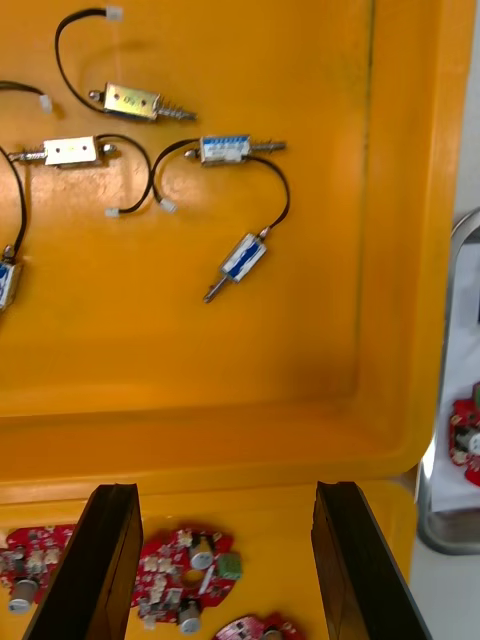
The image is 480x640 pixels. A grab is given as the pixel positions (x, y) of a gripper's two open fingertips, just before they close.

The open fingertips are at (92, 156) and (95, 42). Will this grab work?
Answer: No

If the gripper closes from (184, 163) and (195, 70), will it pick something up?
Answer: No

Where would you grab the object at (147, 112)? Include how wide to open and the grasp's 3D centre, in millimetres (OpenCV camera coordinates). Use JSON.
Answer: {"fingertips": [[147, 142], [155, 77]], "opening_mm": 37, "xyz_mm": [-47, -119, 232]}

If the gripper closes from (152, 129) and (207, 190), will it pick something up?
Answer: No

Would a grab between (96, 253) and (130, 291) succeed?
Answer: No

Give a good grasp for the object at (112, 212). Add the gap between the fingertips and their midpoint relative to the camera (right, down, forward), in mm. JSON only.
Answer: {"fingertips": [[120, 184], [152, 223]], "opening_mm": 30, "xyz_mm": [-58, -66, 242]}

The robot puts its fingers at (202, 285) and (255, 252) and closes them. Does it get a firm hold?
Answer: No

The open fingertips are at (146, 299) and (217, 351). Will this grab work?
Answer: No

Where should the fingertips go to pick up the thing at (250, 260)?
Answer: [[208, 251], [252, 288]]

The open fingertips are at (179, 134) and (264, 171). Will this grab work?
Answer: Yes

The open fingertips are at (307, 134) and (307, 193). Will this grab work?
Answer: No

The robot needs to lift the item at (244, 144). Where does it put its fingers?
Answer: [[222, 123], [224, 183]]

